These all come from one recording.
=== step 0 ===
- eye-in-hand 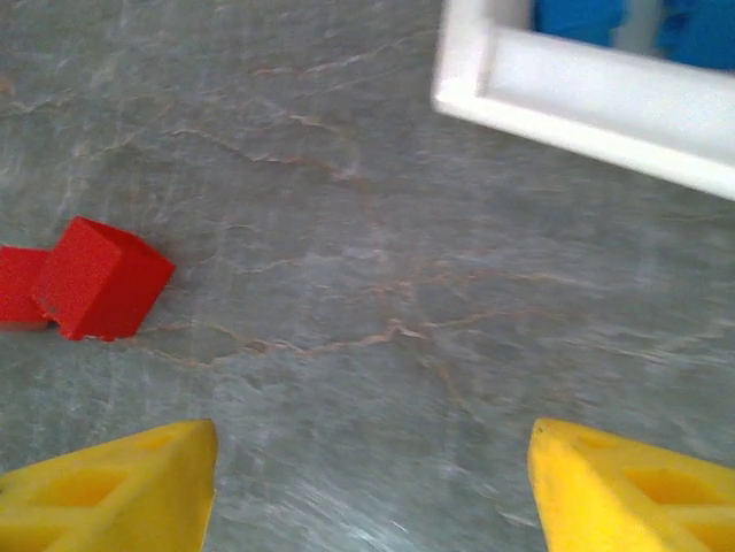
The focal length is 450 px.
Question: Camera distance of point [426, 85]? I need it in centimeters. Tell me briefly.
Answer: About 18.4 centimetres from the camera.

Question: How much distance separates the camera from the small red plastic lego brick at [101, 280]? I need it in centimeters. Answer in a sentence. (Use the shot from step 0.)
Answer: That's 17.2 centimetres.

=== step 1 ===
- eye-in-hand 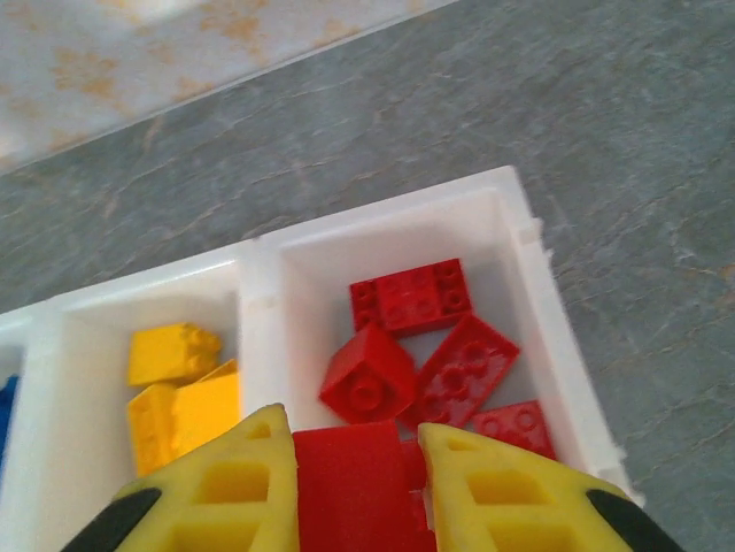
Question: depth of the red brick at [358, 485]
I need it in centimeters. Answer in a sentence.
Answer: It's about 7.7 centimetres away.

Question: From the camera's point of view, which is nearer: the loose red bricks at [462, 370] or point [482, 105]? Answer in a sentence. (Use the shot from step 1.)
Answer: The loose red bricks at [462, 370] are in front.

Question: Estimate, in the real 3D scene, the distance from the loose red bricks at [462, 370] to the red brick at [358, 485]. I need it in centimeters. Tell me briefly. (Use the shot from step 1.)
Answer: roughly 15.1 centimetres

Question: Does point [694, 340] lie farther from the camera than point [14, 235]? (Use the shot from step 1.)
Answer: Nope

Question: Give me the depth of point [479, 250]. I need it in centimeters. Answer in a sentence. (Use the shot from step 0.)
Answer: That's 16.6 centimetres.

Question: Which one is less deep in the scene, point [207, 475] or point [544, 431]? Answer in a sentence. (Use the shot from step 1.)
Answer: Point [207, 475] is closest.

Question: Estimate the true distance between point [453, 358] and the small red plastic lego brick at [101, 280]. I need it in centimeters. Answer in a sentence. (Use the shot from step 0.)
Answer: They're about 13.7 centimetres apart.

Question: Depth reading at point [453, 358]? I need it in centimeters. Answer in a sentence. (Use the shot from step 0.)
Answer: I'd estimate 16.2 centimetres.

